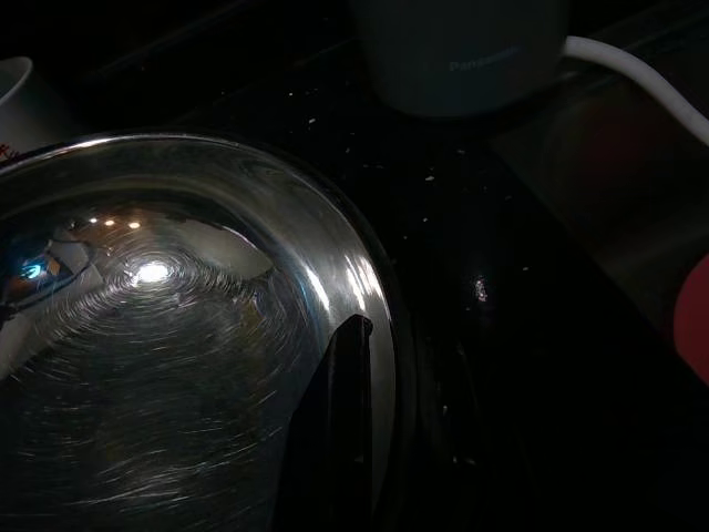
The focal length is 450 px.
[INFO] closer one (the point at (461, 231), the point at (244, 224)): the point at (244, 224)
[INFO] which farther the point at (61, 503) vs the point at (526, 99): the point at (526, 99)
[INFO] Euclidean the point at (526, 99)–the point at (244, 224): 20.9 centimeters
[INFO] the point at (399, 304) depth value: 10.6 centimeters
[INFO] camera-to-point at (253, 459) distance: 12.0 centimeters
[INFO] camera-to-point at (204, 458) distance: 12.3 centimeters
